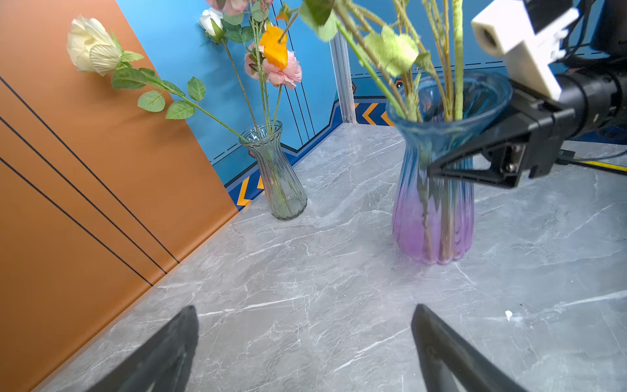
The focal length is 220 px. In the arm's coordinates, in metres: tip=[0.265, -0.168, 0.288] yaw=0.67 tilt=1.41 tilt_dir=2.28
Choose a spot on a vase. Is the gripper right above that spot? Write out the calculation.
Vase: pixel (286, 195)
Going straight down, the gripper lands: below the image
Offset right in the image ≈ -0.108 m
Offset up in the image ≈ 0.383 m
Image right, in the arm's axes = (cos(yaw), sin(yaw)) = (cos(0.67), sin(0.67)) = (0.784, 0.621)
Image up, in the arm's axes = (-sin(yaw), cos(yaw)) = (-0.621, 0.784)
Move = offset right × image right + offset up × image up = -0.108 × (0.784, 0.621) + 0.383 × (-0.621, 0.784) = (-0.323, 0.233) m
New position = tip + move = (0.265, -0.168) + (-0.323, 0.233) = (-0.058, 0.065) m
Length of the move = √((-0.323)² + 0.233²) = 0.398 m
Lined up (within 0.02 m)? 0.398 ≥ 0.02, so no
